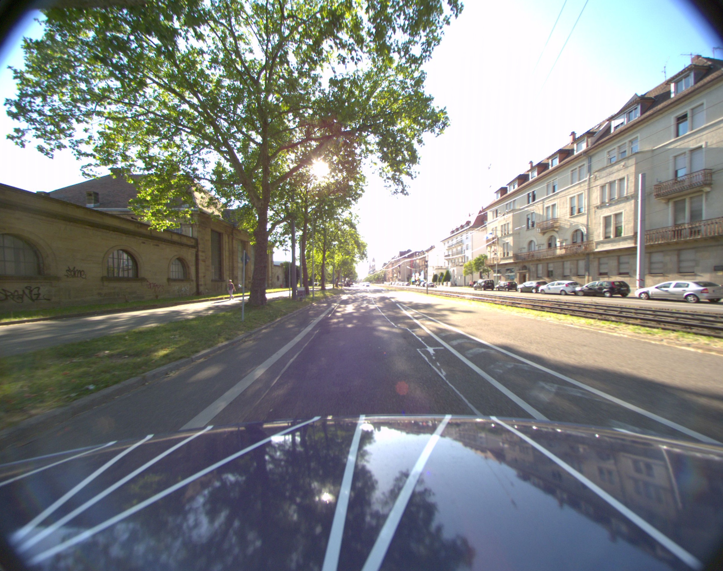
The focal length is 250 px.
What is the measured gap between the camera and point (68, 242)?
13067 millimetres

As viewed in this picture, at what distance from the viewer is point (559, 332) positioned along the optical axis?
7489mm

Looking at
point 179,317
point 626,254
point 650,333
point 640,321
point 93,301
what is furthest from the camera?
point 626,254

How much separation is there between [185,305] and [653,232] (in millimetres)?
36907

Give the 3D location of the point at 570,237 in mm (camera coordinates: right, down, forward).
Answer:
(25017, -6189, 30669)

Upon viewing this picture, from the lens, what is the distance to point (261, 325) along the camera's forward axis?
1061 centimetres

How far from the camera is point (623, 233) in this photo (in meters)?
23.7

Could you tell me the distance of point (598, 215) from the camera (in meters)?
26.2

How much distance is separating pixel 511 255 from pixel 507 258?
135cm

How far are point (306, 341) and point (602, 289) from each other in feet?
87.3

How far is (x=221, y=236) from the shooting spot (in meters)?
28.2

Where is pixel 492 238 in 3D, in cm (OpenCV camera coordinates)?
(2441, -944, 4789)

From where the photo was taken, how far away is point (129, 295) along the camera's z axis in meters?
16.5

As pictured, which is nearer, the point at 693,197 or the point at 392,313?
the point at 392,313

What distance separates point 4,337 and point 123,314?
535cm

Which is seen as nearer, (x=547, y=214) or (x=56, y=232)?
(x=56, y=232)

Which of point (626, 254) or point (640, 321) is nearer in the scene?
point (640, 321)

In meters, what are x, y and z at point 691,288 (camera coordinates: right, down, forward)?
(21.14, -0.01, 16.34)

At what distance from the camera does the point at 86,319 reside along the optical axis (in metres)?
10.5

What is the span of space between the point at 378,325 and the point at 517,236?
39342 mm

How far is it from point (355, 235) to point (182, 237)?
27727 mm

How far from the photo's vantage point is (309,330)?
386 inches

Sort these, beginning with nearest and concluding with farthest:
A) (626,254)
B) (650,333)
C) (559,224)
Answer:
(650,333), (626,254), (559,224)
